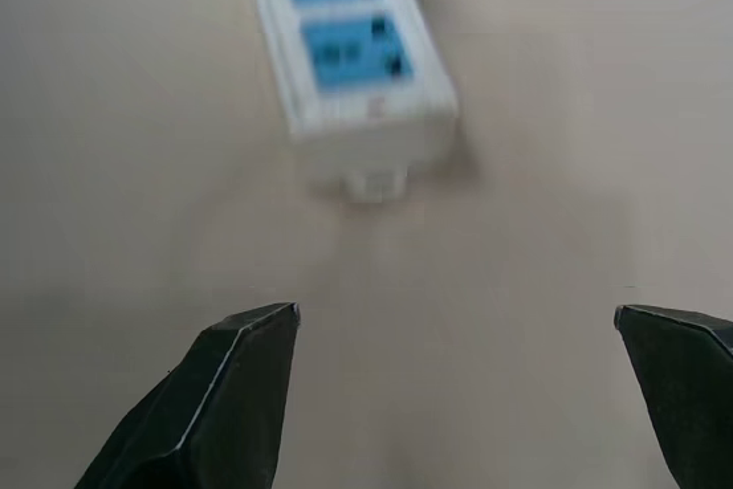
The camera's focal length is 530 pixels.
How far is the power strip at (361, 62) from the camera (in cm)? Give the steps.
Actual size ≈ 5.5 cm
Edge pixels: (279, 83), (434, 45)
Size in the image = √((434 - 279)² + (83 - 45)²) = 160 px
Depth = focal length × actual size / size in the image = 530 × 5.5 / 160 = 18.2 cm
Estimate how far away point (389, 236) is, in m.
0.180
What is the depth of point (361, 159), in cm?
18.0
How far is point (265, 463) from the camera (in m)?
0.081
